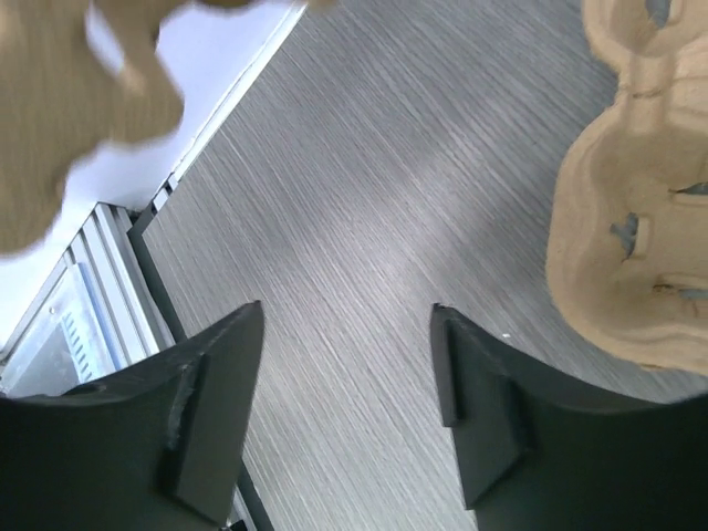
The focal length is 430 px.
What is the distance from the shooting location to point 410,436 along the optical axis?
0.254 metres

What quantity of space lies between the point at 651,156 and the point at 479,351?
0.138 m

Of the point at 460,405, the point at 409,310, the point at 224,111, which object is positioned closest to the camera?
the point at 460,405

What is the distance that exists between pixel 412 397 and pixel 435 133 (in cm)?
15.8

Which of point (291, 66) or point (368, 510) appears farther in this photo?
point (291, 66)

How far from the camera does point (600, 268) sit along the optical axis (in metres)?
0.186

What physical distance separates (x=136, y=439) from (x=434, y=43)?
26.7 cm

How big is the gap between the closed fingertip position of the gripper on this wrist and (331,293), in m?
0.142

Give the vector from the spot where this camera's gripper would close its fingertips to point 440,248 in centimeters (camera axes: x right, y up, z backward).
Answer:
(5.2, 2.8, -10.3)

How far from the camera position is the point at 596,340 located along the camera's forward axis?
0.554 ft

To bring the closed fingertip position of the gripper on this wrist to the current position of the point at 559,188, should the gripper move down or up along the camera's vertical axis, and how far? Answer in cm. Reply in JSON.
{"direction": "up", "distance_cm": 5.0}

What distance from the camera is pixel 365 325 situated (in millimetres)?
276

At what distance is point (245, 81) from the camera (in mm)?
361

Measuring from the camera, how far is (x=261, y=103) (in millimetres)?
338

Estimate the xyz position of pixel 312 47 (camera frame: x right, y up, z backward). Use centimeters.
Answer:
(-3.1, 15.9, -31.4)

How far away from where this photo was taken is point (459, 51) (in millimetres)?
254

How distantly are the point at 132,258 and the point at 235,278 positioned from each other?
16.3cm

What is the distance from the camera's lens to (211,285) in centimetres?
35.6

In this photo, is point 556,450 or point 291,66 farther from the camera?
point 291,66

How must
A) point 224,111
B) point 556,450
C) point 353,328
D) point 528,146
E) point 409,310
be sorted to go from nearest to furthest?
1. point 556,450
2. point 528,146
3. point 409,310
4. point 353,328
5. point 224,111

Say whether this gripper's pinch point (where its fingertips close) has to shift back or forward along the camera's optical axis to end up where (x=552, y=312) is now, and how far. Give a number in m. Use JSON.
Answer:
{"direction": "forward", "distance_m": 0.069}

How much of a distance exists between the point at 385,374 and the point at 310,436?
0.075m

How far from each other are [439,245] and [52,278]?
18.39 inches

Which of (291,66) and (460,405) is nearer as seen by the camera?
(460,405)

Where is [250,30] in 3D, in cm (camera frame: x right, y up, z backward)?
(-9.5, 21.2, -38.8)

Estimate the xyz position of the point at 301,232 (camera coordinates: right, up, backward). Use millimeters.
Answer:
(-39, 23, -309)

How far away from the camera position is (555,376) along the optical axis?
87 mm
